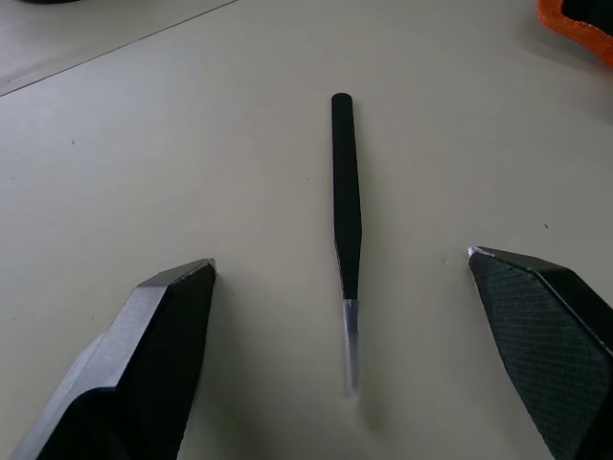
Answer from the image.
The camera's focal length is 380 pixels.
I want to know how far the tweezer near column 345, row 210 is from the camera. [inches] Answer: Around 4 in
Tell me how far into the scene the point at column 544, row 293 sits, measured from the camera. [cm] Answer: Around 7 cm
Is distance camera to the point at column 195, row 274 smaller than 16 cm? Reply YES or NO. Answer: YES
